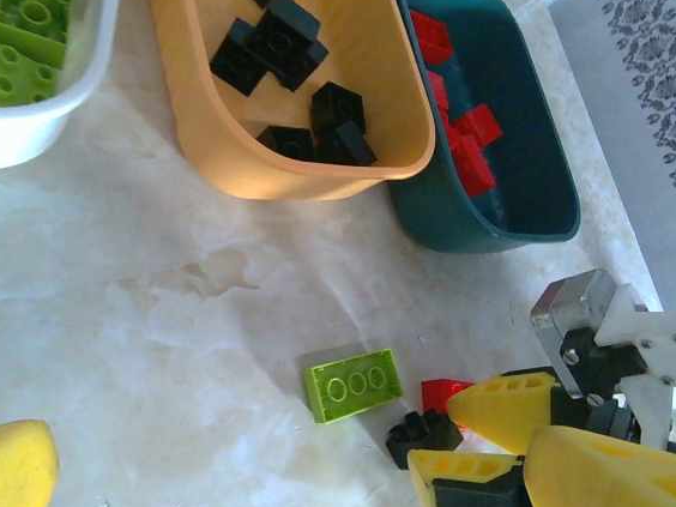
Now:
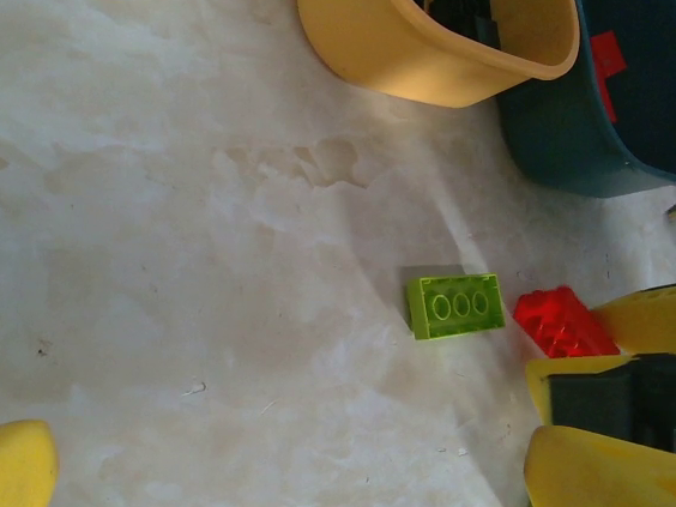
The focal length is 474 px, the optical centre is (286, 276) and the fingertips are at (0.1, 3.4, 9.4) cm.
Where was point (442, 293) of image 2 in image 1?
[336, 376]
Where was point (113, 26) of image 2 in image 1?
[2, 190]
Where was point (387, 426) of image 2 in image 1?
out of view
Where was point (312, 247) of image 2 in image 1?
[207, 354]
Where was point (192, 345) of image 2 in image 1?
[94, 469]
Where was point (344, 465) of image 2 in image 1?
out of view
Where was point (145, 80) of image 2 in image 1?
[36, 233]
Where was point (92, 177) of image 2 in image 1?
out of view
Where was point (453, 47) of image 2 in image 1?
[305, 171]
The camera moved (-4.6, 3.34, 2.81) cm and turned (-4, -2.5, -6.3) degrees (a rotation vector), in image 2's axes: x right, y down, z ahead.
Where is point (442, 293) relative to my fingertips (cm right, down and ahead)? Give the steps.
In image 1: (336, 376)
Lens distortion: small
Corrected for the turn = (336, 376) rotated by (4, 2.5, 6.3) degrees = (347, 348)
Parallax in x = 347 - 442 = -95 px
Pixels from centre = 347 - 286 = 61 px
Depth = (focal length * move right - pixels from centre * move ahead) / parallax = (474 * (-4.6) - 61 * 2.81) / (-95) = (-2180.4 - 171.41) / (-95) = -2351.81 / (-95) = 24.8 cm
Right of the camera = (x - centre x) * depth / focal length = (442 - 286) * 24.8 / 474 = 8.2 cm
Down from the camera = (y - centre y) * depth / focal length = (293 - 276) * 24.8 / 474 = 0.9 cm
Offset = (right, down, depth) - fingertips = (8.2, 0.9, 24.8) - (0.1, 3.4, 9.4) = (8.1, -2.5, 15.4) cm
Between the fingers? no
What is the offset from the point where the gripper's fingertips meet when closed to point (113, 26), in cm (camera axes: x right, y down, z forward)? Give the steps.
In image 1: (2, 190)
Lens distortion: small
Corrected for the turn = (2, 190) rotated by (4, 2.5, 6.3) degrees = (38, 128)
Parallax in y = 128 - 26 = 102 px
Pixels from centre = 128 - 276 = -148 px
Depth = (focal length * move down - pixels from centre * move ahead) / parallax = (474 * 3.34 - (-148) * 2.81) / 102 = (1583.16 - (-415.88)) / 102 = 1999.04 / 102 = 19.6 cm
Right of the camera ≈ -7.3 cm
Down from the camera ≈ -10.4 cm
Offset = (right, down, depth) - fingertips = (-7.3, -10.4, 19.6) - (0.1, 3.4, 9.4) = (-7.4, -13.8, 10.2) cm
Between the fingers? no
